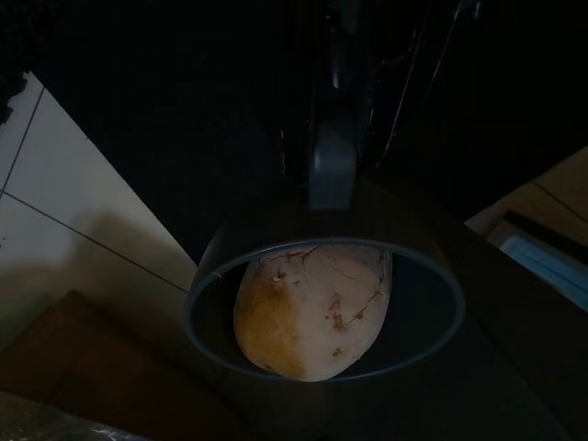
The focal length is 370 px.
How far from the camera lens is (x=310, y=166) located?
75 millimetres

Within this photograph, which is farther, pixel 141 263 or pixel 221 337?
pixel 141 263

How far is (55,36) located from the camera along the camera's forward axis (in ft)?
1.971

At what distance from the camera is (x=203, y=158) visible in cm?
67.6

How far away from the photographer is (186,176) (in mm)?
690

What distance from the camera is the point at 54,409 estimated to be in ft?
1.583

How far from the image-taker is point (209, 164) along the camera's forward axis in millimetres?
681

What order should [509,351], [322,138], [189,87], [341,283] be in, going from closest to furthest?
[322,138] → [341,283] → [509,351] → [189,87]

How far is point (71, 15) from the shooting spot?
589 mm

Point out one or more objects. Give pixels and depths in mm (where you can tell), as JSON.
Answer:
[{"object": "dark bowl", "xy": [423, 308]}, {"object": "bun", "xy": [307, 307], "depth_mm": 115}]

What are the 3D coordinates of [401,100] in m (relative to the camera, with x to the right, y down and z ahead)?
(0.020, -0.023, 0.066)

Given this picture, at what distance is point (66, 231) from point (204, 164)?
326 millimetres

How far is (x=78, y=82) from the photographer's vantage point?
0.626 m

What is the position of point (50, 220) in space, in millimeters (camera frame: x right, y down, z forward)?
(-490, -12, 730)

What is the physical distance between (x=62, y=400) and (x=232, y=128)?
495mm

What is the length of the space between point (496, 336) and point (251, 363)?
0.116m

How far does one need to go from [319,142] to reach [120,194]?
0.726m

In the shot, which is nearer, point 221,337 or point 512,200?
point 221,337
